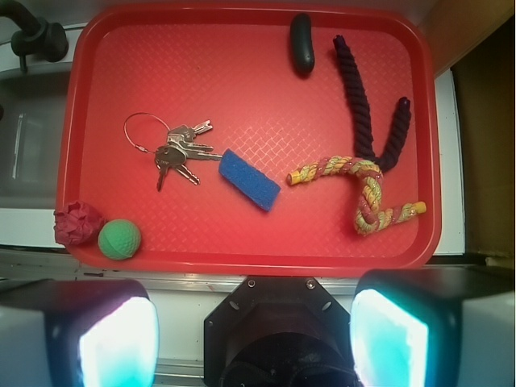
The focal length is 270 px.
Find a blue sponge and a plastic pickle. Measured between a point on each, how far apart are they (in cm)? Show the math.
Blue sponge: at (250, 178), depth ≈ 28.1 cm
Plastic pickle: at (302, 44), depth ≈ 29.0 cm
Offset in the image plane ≈ 16.2 cm
Depth offset = 29.0 - 28.1 = 0.9 cm
Distance = sqrt(offset in the image plane^2 + depth offset^2) = sqrt(16.2^2 + 0.9^2) = 16.2 cm
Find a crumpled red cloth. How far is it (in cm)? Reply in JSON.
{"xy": [77, 224], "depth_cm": 25.8}
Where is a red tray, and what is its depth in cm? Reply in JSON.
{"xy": [242, 81], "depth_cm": 30.5}
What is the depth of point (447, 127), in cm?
30.2
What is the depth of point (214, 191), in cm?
29.2
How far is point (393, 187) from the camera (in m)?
0.29
